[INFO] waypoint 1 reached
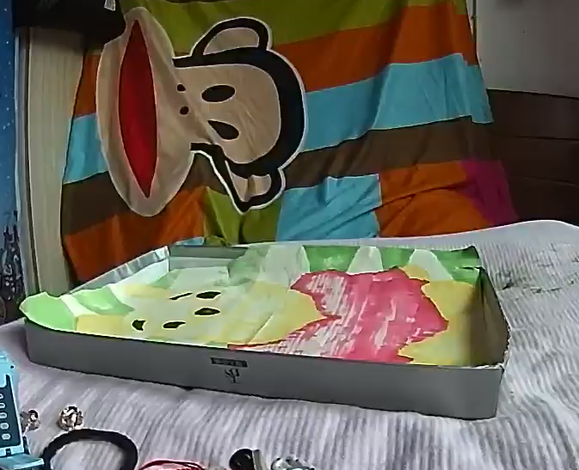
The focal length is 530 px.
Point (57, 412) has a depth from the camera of two hundred ninety-six millimetres.
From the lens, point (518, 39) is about one thousand six hundred thirty-seven millimetres away.
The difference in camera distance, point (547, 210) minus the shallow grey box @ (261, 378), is one thousand two hundred eighty-nine millimetres.
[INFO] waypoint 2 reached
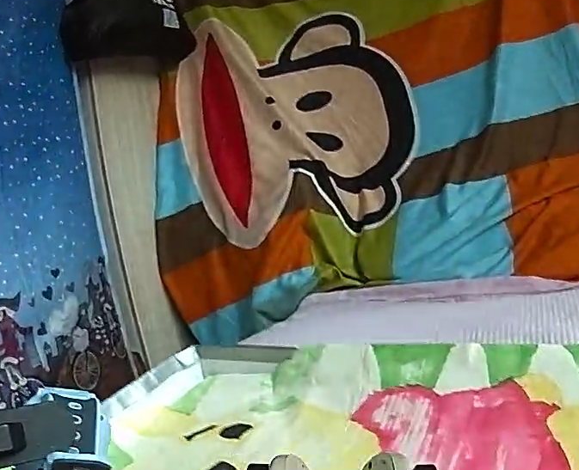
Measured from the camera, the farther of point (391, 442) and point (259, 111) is point (259, 111).
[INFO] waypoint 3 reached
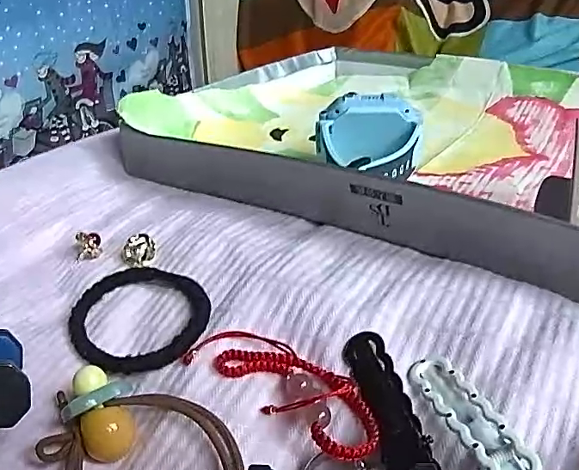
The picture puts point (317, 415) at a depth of one hundred forty-seven millimetres.
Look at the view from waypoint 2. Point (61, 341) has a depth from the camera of one thousand fifty-four millimetres.
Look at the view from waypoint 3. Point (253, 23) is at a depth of one thousand four hundred twenty millimetres.
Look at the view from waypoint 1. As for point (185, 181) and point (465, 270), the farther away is point (185, 181).
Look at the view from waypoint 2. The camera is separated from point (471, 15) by one thousand three hundred forty-one millimetres.
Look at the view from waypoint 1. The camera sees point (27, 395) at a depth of three hundred fourteen millimetres.
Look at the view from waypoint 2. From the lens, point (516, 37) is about one thousand two hundred fifty-six millimetres away.
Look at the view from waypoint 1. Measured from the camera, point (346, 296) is four hundred eighty-nine millimetres away.
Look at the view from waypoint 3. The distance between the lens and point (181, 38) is one thousand two hundred twenty millimetres.
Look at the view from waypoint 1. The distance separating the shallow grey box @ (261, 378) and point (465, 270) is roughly two hundred sixty-six millimetres.
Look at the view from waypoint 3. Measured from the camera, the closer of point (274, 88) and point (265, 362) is point (265, 362).
